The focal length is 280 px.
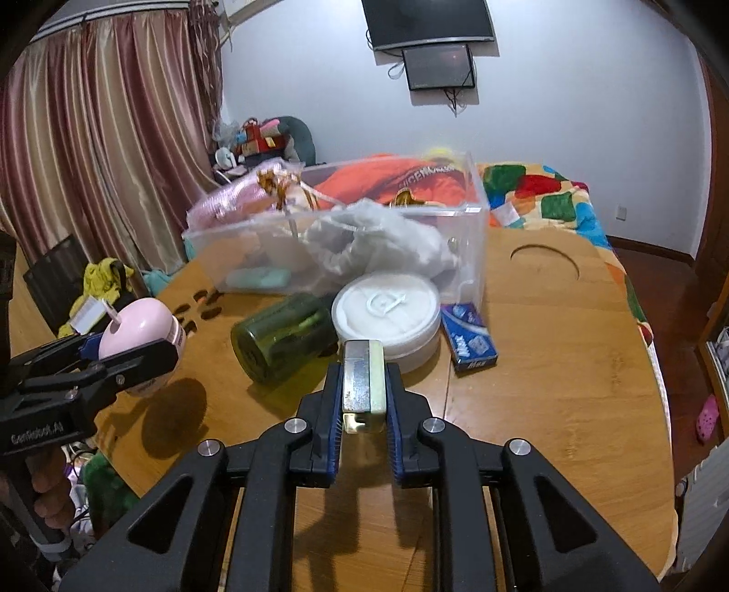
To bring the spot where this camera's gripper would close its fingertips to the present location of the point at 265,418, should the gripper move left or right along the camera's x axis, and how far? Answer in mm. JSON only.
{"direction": "left", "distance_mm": 56}

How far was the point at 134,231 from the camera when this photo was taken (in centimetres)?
131.1

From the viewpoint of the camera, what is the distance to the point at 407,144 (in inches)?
62.44

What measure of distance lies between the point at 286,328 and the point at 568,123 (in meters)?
1.90

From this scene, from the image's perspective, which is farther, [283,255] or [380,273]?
[283,255]

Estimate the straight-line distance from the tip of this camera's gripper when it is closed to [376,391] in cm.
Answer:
3.3

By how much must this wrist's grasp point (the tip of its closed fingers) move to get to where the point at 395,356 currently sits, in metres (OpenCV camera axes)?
(0.018, -0.008, 0.016)

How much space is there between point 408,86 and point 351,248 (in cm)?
174.9

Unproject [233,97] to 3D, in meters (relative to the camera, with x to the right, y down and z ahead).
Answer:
(-1.035, -1.681, 1.680)

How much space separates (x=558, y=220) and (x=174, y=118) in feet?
7.16

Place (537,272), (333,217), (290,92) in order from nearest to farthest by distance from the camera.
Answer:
(333,217) < (537,272) < (290,92)

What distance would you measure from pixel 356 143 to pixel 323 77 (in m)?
0.55

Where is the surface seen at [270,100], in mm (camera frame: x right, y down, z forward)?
(-665, -1522, 1641)

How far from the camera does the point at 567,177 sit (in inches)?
50.31

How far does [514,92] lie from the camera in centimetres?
110.1

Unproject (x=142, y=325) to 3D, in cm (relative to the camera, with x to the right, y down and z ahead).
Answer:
(-11.8, 1.3, 11.9)

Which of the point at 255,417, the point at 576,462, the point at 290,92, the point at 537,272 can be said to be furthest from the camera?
the point at 290,92

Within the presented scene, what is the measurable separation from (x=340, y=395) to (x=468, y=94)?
1.81 m

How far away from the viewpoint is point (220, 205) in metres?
0.20

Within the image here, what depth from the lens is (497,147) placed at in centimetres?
137.4

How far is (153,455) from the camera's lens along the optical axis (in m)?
0.13

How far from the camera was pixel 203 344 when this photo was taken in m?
0.21

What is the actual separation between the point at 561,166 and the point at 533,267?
1.71 meters

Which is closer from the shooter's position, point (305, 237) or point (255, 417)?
point (255, 417)

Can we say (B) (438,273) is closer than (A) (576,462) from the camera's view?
No

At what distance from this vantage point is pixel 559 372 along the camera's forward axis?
13.5 cm

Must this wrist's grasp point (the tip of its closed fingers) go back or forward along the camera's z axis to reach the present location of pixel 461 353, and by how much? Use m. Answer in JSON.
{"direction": "forward", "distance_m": 0.023}
